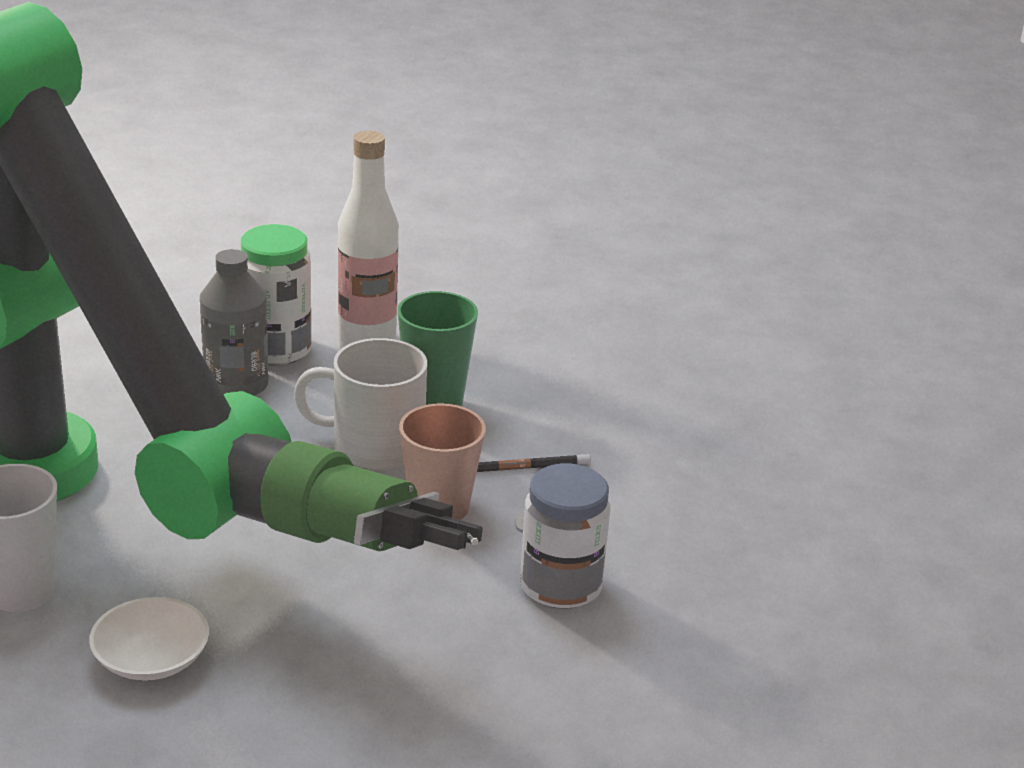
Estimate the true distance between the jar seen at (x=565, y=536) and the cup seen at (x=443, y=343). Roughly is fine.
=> 0.3m
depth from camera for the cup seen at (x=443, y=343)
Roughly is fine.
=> 1.5m
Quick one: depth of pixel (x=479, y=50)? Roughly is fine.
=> 2.5m
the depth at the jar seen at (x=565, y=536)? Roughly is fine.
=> 1.3m
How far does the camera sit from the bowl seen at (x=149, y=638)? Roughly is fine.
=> 1.3m
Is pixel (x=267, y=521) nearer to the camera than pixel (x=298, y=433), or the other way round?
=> pixel (x=267, y=521)
